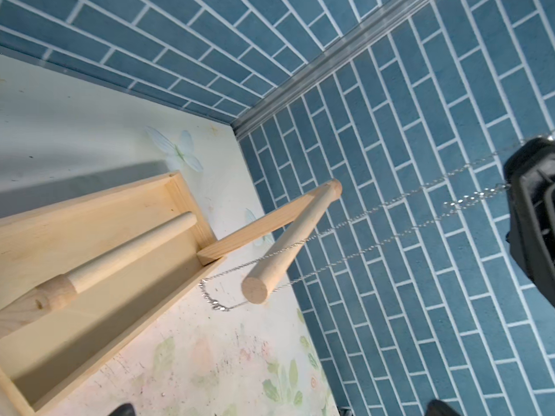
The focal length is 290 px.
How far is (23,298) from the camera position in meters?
0.17

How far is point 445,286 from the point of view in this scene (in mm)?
587

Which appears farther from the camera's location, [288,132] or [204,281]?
[288,132]

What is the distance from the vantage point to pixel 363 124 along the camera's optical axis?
0.65m

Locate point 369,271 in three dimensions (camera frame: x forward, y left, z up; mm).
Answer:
(660, -214, -141)

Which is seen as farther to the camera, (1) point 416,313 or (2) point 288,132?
(2) point 288,132

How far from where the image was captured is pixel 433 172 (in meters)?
0.59

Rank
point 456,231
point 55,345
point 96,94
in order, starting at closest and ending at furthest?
1. point 55,345
2. point 96,94
3. point 456,231

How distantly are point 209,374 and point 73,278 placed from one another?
0.972 feet

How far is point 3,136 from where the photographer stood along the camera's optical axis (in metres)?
0.32

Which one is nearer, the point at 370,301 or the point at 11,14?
the point at 11,14

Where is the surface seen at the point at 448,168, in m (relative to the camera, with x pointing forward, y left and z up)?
(0.578, -0.336, 0.070)

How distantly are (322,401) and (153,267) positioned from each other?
47.7 centimetres

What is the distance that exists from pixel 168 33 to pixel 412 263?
0.59m

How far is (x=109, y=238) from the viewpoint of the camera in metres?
0.36

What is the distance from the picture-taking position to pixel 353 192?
67.0 centimetres

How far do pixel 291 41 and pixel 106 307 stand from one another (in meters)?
0.52

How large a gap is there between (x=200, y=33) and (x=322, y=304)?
1.914 feet

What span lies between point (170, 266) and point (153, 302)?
5.8cm

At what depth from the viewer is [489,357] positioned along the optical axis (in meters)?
0.55

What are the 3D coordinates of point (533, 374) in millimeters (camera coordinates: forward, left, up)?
(519, -486, -296)

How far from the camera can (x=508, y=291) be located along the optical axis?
53.5 cm

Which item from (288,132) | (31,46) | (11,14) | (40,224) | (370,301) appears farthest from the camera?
(288,132)
